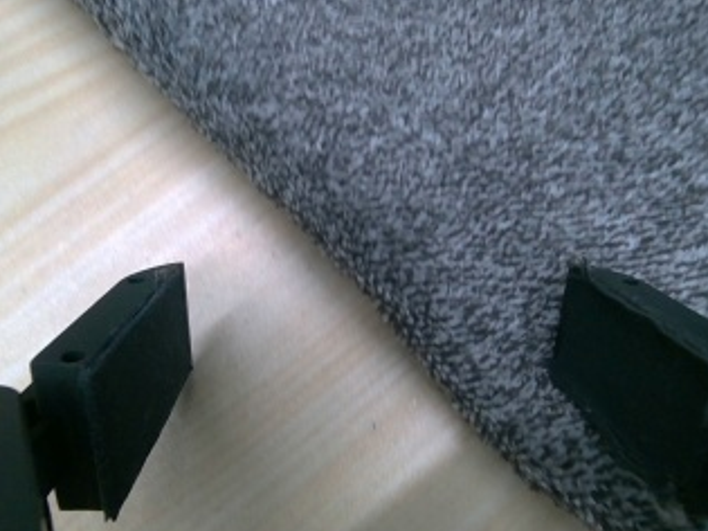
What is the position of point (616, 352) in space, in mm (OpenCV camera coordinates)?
(42, 14, 79)

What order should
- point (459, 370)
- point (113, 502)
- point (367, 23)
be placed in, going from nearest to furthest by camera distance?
point (113, 502) < point (459, 370) < point (367, 23)

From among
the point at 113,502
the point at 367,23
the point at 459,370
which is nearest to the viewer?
the point at 113,502

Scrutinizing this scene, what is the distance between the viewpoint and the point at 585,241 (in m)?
0.101

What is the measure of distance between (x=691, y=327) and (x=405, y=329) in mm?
44

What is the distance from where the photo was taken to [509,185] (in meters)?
0.104

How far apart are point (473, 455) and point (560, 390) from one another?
23 millimetres

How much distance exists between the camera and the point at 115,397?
0.212 feet

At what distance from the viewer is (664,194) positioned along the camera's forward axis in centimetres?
10.6

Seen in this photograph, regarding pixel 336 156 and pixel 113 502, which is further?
pixel 336 156

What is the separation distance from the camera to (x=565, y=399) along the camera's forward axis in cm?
9.1

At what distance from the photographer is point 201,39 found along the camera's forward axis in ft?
0.363

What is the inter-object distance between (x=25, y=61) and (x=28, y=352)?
3.36 inches

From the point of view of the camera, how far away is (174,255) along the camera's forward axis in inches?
4.49

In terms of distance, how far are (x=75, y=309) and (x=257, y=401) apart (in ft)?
0.156

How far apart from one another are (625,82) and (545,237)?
0.052m

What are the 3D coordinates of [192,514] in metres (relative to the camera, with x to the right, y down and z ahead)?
(-0.032, 0.049, 0.094)

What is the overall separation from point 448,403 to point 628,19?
110 mm

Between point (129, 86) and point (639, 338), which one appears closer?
point (639, 338)

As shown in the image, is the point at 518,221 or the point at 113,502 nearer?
the point at 113,502

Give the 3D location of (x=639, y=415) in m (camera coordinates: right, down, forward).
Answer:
(0.043, 0.023, 0.076)

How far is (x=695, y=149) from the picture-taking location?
0.112 meters

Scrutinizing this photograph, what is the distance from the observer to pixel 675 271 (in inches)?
3.95
